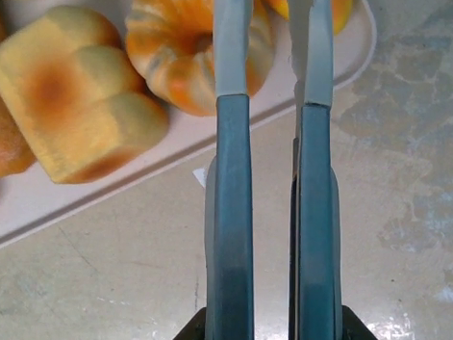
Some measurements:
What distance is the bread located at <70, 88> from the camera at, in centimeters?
22.2 centimeters

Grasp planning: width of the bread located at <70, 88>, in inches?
3.0 inches

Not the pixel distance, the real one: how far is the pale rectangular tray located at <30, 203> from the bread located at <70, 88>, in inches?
4.4 inches

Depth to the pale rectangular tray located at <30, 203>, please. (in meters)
0.282 meters

